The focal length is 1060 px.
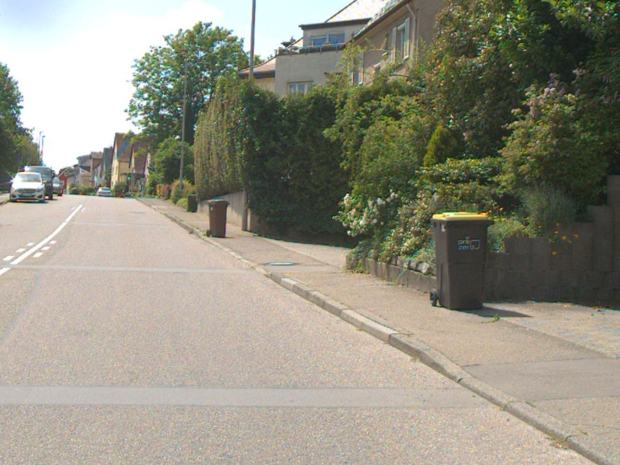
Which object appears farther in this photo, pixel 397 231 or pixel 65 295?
pixel 397 231

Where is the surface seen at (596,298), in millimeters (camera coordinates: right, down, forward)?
(3645, 799, 13969)

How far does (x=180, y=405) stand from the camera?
7199 millimetres

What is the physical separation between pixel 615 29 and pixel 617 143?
1.46 meters

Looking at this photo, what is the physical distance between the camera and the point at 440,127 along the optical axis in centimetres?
1656

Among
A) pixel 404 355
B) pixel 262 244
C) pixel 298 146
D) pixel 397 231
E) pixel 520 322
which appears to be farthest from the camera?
pixel 298 146

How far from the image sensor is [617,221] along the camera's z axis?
14187 mm

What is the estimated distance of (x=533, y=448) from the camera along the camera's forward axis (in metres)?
6.48

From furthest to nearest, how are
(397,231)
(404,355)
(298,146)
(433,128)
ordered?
(298,146)
(433,128)
(397,231)
(404,355)

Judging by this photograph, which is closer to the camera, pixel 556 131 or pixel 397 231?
pixel 556 131

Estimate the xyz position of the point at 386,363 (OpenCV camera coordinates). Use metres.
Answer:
(0.65, 1.09, 9.35)

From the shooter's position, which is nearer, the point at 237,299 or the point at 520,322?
the point at 520,322

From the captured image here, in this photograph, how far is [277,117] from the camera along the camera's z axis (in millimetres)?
29634

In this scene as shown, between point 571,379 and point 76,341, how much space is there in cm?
454

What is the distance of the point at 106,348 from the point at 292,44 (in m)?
60.2

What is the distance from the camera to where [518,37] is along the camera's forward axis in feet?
50.3

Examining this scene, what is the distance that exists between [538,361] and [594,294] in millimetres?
5322

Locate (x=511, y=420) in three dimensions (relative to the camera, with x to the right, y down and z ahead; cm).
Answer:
(133, 119, 727)

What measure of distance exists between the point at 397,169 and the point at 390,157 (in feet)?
0.99

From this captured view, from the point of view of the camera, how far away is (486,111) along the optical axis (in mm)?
16016

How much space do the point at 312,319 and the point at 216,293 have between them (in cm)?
283

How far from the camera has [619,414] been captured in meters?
7.06

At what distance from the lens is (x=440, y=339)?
10.1 metres
